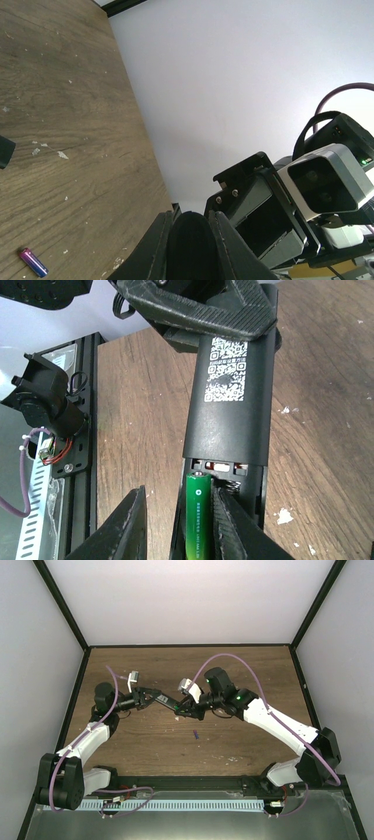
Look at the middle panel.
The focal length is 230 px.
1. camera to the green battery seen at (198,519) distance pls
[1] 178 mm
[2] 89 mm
2
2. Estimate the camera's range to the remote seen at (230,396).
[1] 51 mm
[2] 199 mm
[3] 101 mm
3
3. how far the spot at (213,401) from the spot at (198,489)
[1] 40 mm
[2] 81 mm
1
